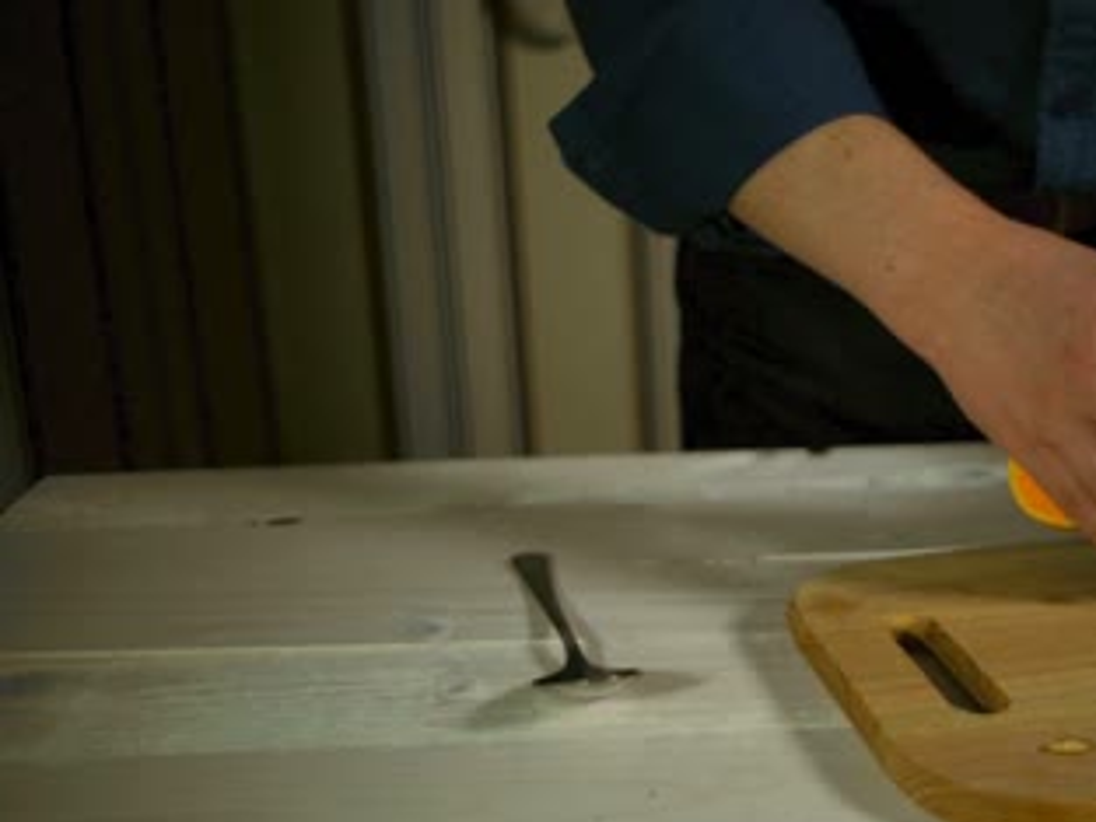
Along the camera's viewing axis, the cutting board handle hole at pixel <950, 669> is 46 inches out.
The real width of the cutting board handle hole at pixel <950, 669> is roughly 1 inch.
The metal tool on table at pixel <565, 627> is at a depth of 47 inches.
